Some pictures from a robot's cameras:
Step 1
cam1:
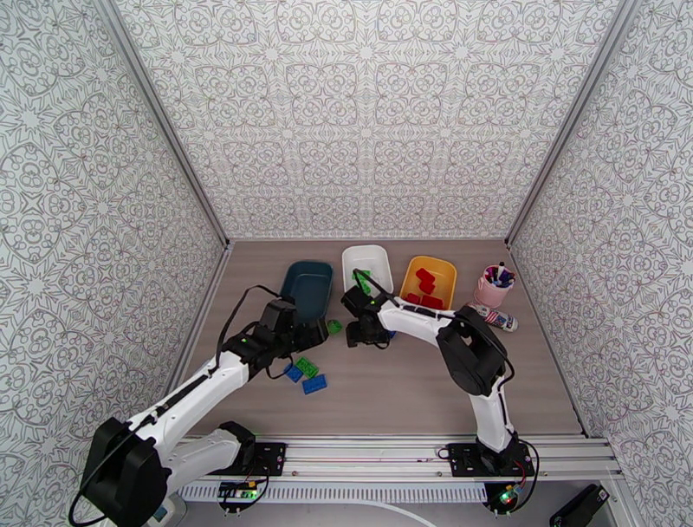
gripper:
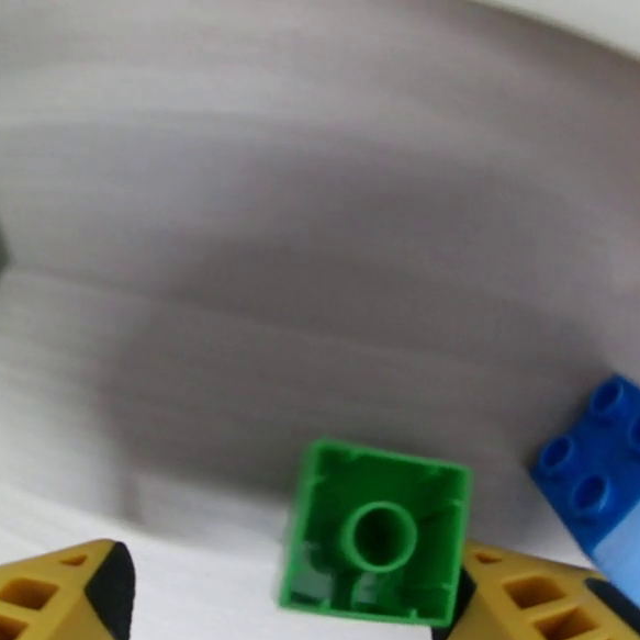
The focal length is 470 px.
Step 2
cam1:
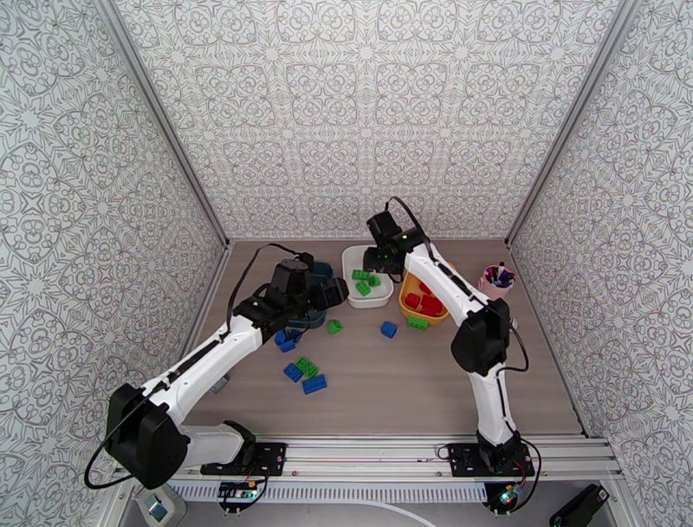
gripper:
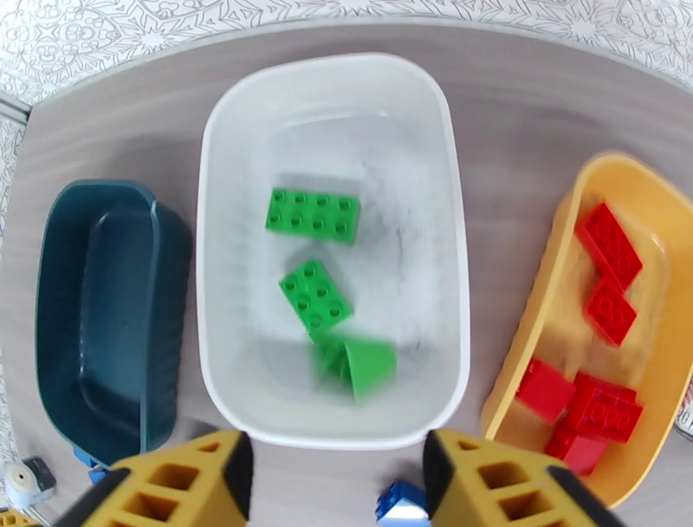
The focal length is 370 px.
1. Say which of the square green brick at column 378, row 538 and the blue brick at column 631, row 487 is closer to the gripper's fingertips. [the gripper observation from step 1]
square green brick
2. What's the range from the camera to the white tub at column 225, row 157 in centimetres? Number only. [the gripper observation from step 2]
24
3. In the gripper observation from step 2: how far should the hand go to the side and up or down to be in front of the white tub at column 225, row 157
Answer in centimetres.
9 to the left, 4 up
